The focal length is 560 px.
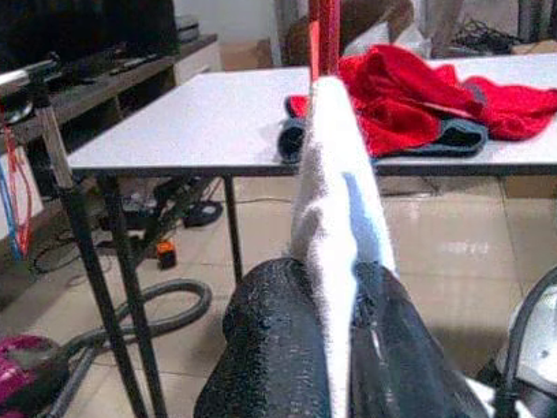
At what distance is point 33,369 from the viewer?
51.07 inches

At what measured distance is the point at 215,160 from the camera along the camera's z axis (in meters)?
0.896

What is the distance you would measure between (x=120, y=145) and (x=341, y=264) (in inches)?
38.98

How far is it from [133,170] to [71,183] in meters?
0.153

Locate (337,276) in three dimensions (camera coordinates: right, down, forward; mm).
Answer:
(8, 9, 75)

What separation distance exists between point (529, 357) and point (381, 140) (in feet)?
1.830

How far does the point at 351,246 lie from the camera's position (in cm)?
7.6

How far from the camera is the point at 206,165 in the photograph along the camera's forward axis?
885 mm

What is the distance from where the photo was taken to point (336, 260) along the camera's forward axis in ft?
0.248

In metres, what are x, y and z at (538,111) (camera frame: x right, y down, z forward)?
(0.420, -0.156, 0.912)

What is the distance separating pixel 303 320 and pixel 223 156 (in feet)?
2.786

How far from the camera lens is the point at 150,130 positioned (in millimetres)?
1067

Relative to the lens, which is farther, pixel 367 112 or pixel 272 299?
pixel 367 112

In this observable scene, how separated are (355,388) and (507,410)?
0.244m

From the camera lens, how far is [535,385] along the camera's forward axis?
0.976 feet

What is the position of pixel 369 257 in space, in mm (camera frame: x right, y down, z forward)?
(13, 7, 79)

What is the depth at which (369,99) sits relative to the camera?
869 mm

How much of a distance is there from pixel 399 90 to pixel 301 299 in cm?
84.3

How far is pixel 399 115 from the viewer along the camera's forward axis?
0.846 meters

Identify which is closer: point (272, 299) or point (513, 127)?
point (272, 299)
